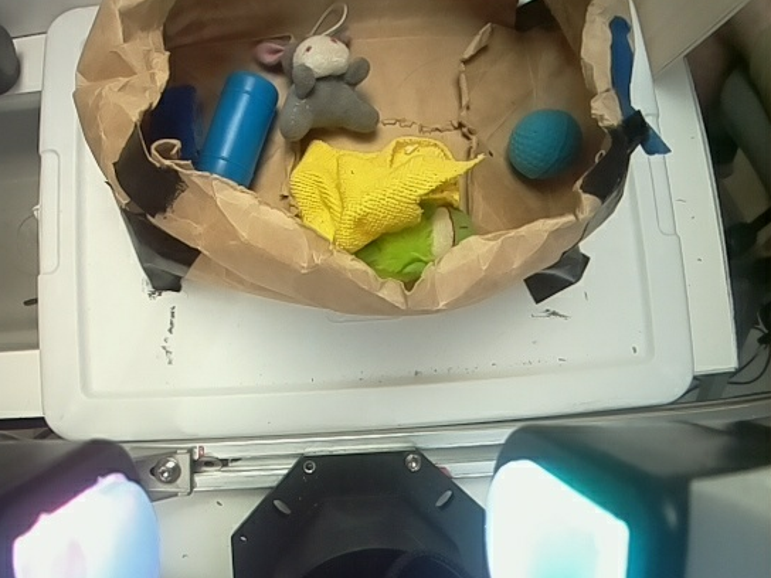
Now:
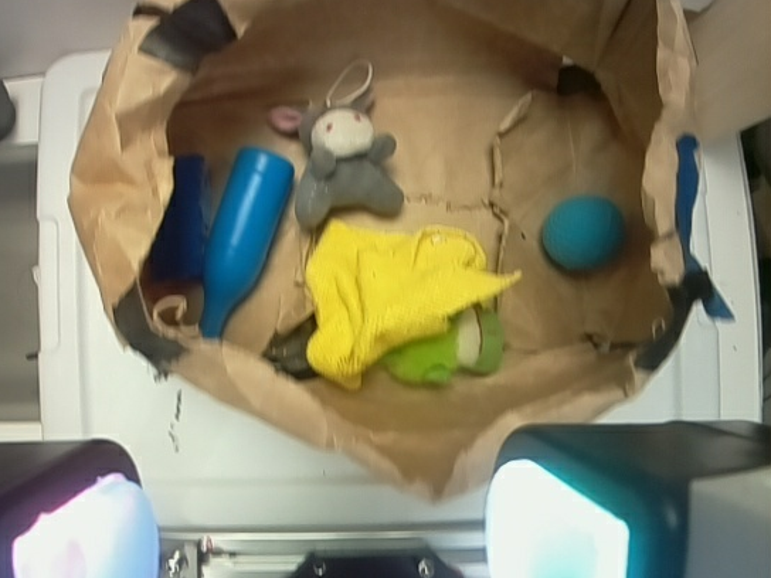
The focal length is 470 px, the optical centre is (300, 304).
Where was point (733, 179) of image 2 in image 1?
[685, 107]
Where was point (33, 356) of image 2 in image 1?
[31, 301]
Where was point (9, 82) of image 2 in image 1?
[15, 39]
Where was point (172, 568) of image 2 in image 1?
[164, 475]
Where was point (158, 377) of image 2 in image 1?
[152, 294]
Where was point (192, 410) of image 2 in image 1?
[185, 322]
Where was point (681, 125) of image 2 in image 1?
[611, 8]
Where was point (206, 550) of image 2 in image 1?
[198, 458]
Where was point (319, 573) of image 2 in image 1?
[309, 470]
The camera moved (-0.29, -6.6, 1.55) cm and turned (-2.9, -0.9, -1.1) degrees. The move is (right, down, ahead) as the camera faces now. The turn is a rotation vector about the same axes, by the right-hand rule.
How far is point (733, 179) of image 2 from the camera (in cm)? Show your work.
Match in image 1: (685, 107)
Lens distortion: too large to triangulate
Estimated depth ≈ 26.4 cm
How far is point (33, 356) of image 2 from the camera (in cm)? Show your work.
Match in image 1: (31, 301)
Lens distortion: small
Without the rotation = (31, 301) rotated by (2.9, 0.9, 1.1) degrees = (41, 272)
Parallax in y = 272 − 356 = -84 px
Pixels from centre = 272 − 304 = -32 px
Depth = (focal length × move down − pixels from centre × move ahead) ÷ parallax = (470 × (-6.6) − (-32) × 1.55) ÷ (-84) = (-3102 − (-49.6)) ÷ (-84) = -3052.4 ÷ (-84) = 36.3 cm
